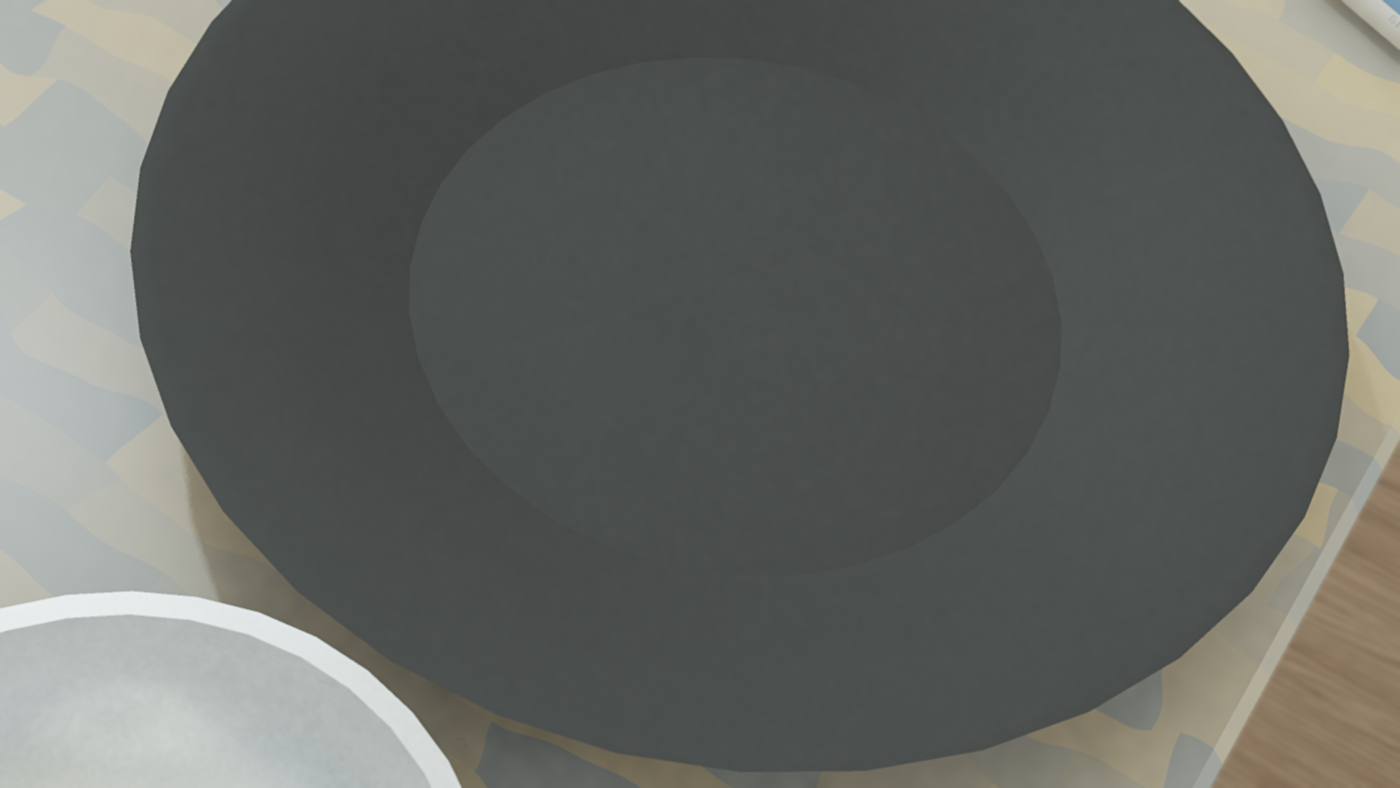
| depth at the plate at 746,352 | 31.3 centimeters |
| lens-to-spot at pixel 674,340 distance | 31.3 centimeters |
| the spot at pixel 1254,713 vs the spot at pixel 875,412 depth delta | 82.2 centimeters |
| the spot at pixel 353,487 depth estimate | 28.2 centimeters |
